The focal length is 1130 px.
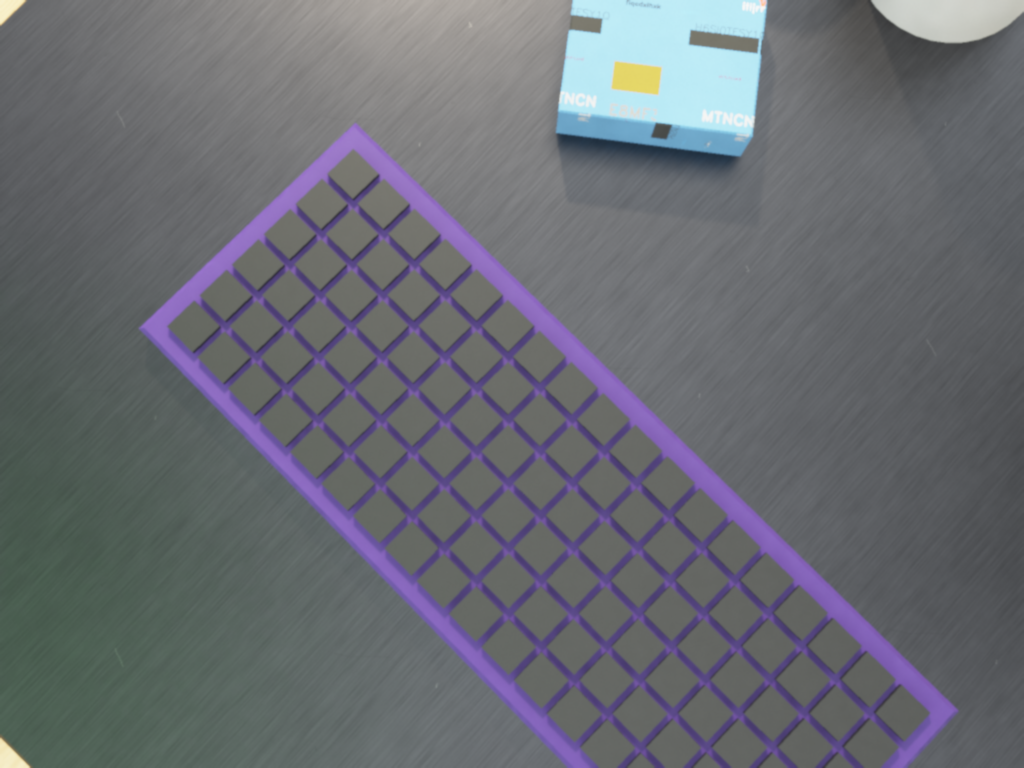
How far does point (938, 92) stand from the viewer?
0.52 metres

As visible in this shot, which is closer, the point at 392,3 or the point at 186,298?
the point at 186,298

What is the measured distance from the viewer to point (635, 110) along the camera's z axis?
1.594 ft

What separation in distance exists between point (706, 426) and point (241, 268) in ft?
0.70

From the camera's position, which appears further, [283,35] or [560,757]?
[283,35]

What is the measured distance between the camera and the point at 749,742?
0.46 meters

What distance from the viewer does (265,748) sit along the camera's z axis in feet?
1.57

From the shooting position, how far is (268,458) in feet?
1.58

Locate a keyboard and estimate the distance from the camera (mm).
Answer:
(527, 492), 475 mm

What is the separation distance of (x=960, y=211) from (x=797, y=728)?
23.8cm

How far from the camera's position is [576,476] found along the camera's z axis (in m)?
0.48

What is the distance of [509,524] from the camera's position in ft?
1.55

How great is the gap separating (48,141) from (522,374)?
24.0 cm

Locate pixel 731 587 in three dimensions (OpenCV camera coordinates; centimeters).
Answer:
(9.2, 8.5, 47.3)

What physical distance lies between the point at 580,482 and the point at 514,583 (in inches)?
1.97

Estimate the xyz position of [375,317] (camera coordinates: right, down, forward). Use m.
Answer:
(-0.058, -0.028, 0.484)

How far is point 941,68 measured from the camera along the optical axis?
51.7 centimetres
